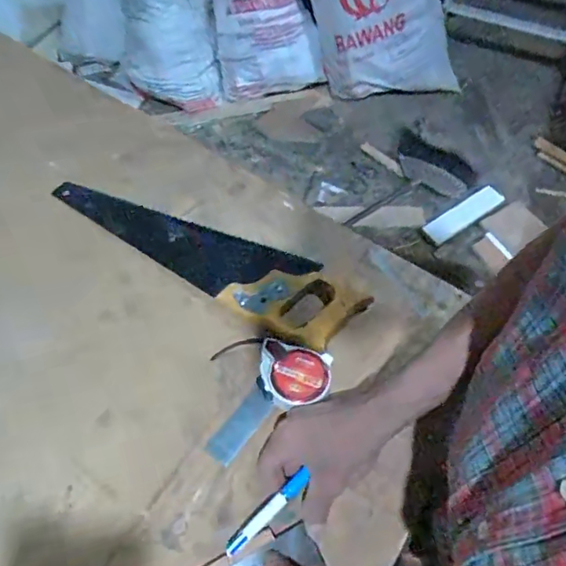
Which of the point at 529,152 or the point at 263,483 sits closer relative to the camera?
the point at 263,483

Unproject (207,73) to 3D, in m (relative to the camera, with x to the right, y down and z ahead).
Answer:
(-0.264, -0.733, 1.833)

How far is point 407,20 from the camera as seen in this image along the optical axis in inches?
66.46

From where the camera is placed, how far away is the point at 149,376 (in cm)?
55.7

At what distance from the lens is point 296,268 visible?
1.955 feet

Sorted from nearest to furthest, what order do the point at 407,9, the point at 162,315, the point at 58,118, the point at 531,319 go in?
1. the point at 531,319
2. the point at 162,315
3. the point at 58,118
4. the point at 407,9

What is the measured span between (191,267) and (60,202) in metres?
0.21

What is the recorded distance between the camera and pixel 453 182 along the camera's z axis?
67.10 inches

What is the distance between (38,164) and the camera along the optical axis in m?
0.70

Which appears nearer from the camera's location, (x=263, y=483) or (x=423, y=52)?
(x=263, y=483)

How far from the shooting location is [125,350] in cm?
57.3

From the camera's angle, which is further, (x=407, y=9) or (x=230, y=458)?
(x=407, y=9)

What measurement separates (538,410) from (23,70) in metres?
0.84

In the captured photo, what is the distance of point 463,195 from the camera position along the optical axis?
167.2cm

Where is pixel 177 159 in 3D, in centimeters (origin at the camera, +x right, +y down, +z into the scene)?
(-14.4, -16.7, 71.3)

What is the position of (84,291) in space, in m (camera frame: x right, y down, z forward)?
(-0.224, 0.010, 0.596)

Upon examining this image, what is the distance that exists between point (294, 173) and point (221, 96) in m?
0.40

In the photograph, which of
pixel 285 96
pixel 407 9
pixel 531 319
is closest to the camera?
pixel 531 319

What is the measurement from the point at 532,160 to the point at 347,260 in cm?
150.1

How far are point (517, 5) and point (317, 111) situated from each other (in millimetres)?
1033

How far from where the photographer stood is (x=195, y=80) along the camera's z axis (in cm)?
184.5

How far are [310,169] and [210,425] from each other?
4.410ft

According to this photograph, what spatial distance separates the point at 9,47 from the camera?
0.78m
